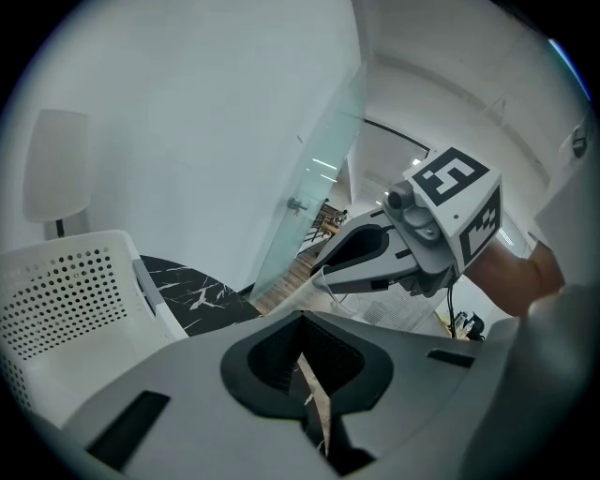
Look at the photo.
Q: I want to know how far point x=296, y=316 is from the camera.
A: 9.7 cm
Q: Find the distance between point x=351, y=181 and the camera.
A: 335.6 cm
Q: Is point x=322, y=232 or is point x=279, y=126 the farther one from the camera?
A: Point x=322, y=232
